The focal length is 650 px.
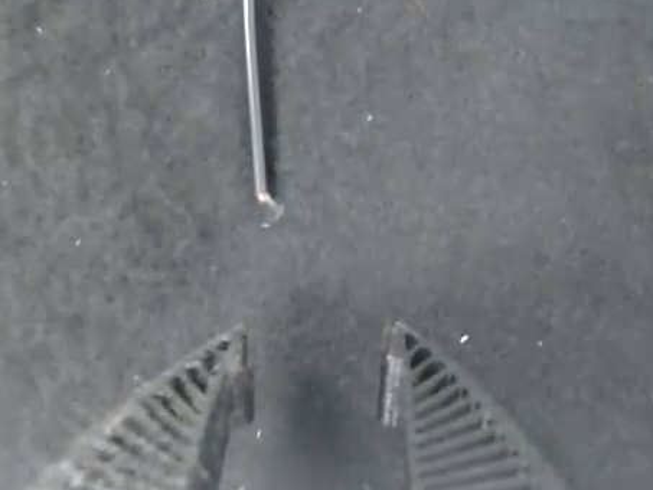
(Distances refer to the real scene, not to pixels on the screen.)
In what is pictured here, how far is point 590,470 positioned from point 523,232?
0.158 feet

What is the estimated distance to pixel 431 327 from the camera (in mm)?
131

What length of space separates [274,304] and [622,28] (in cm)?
9.0

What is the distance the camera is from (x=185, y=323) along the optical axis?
131 millimetres

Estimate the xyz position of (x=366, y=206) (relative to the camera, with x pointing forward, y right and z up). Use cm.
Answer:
(13.3, 0.8, 0.8)

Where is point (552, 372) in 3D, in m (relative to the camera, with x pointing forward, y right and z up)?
(0.130, 0.044, -0.025)

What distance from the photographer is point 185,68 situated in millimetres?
136

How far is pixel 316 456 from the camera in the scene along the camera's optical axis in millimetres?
129

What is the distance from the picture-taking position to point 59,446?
129 millimetres

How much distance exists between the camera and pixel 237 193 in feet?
0.437

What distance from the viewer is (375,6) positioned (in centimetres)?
13.7

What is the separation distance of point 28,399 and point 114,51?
0.074 m

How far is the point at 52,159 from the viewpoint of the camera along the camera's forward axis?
0.134 meters

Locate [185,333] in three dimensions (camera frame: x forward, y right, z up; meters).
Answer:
(0.131, -0.029, -0.018)

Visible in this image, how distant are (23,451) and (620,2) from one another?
151mm

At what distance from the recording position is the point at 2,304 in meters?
0.131

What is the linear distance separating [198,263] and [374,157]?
0.042m

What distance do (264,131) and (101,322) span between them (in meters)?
0.051
